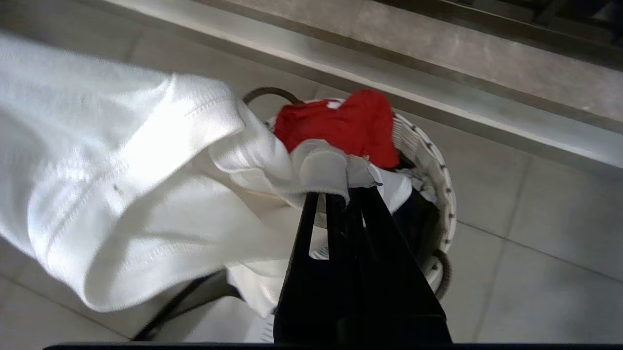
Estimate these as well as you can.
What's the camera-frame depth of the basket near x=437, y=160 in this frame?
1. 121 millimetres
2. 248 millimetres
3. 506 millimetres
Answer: 3. 506 millimetres
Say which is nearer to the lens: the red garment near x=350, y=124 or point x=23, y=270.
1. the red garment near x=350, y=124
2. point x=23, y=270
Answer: 1. the red garment near x=350, y=124
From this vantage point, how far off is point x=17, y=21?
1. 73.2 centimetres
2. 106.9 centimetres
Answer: 2. 106.9 centimetres
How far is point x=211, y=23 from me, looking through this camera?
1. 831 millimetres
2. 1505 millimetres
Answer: 1. 831 millimetres
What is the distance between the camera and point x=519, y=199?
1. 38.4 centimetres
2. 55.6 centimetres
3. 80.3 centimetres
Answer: 3. 80.3 centimetres
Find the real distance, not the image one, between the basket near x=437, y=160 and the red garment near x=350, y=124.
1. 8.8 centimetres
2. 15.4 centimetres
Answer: 2. 15.4 centimetres
